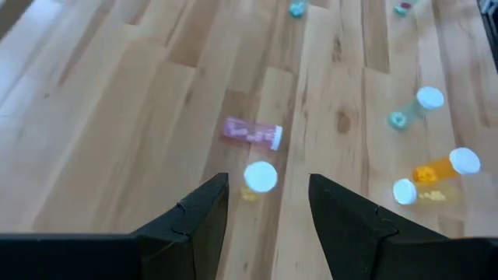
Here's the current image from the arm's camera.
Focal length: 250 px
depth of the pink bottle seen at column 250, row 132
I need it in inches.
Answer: about 11.4 inches
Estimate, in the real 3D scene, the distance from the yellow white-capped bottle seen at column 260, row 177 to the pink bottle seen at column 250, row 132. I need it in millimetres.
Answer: about 90 millimetres
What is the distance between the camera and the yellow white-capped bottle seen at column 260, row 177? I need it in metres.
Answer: about 0.211 metres
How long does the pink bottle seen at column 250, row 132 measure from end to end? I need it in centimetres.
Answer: about 6.8 centimetres
